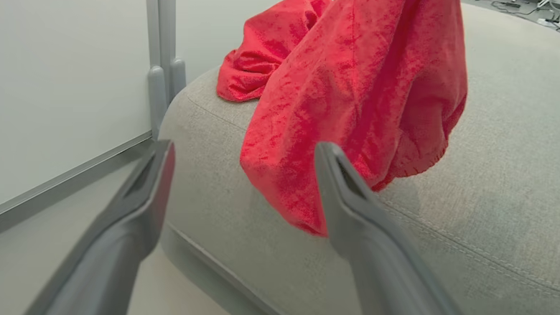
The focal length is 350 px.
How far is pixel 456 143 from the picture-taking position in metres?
0.41

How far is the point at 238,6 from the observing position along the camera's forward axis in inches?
34.62

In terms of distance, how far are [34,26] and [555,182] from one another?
0.71 m

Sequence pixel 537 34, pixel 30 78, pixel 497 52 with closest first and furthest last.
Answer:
pixel 30 78 < pixel 497 52 < pixel 537 34

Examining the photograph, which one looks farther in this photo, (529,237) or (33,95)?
(33,95)

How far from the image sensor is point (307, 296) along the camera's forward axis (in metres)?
0.43

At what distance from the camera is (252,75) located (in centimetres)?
44.1

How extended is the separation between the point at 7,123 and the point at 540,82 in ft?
2.89

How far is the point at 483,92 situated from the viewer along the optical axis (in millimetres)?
531

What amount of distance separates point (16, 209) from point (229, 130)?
52.6 cm

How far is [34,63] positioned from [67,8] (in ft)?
0.34

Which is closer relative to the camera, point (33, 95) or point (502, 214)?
point (502, 214)

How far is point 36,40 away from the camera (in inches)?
19.46

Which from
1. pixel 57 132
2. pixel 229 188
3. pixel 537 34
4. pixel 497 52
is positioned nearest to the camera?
pixel 229 188

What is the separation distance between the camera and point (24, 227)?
0.62 m

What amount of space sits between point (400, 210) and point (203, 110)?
0.26 m

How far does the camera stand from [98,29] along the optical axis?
0.58 meters

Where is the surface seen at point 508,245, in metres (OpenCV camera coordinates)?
(0.202, 0.078, 0.336)

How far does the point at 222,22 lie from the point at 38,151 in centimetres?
52.5

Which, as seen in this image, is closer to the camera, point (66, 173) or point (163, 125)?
point (163, 125)

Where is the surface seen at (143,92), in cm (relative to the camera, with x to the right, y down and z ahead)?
(-30.0, -14.3, 73.8)

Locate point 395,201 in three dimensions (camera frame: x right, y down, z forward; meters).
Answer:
(0.113, 0.042, 0.364)

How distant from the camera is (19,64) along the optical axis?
1.600 ft
